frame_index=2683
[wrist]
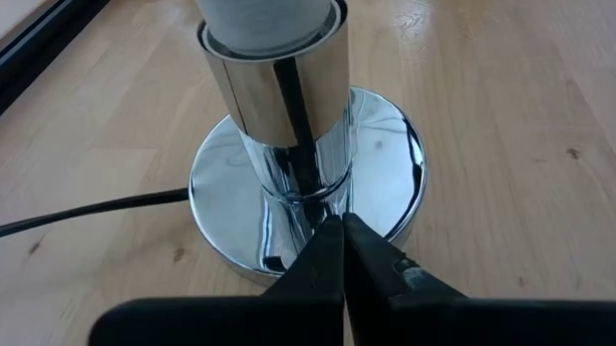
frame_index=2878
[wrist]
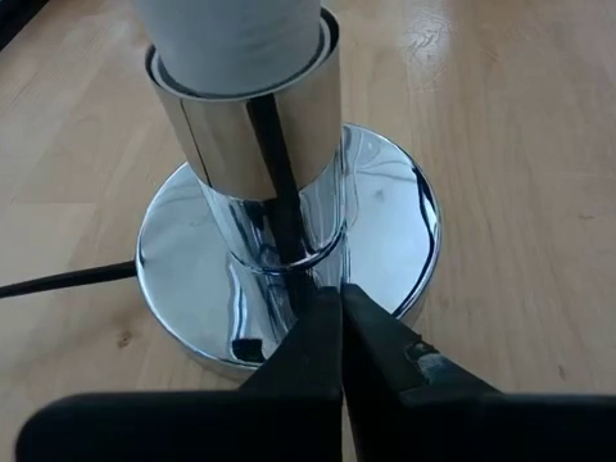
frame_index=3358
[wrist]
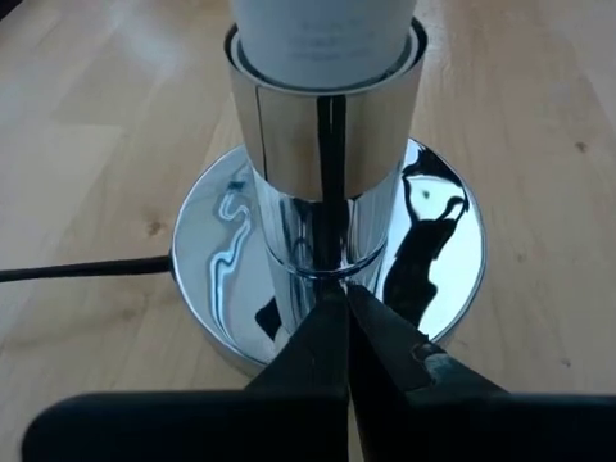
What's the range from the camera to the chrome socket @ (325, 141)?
7.7 cm
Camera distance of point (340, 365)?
6.5 cm
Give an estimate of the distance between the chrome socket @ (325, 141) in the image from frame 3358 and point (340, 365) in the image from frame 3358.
3.9 cm
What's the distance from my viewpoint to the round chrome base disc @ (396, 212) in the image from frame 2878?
12.5 cm
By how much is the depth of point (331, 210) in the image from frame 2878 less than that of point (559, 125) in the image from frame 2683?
3.7 cm
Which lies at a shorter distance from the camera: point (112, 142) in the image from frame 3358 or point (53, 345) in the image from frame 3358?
Point (53, 345) in the image from frame 3358
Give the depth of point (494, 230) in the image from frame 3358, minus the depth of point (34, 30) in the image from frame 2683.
-10.7 cm
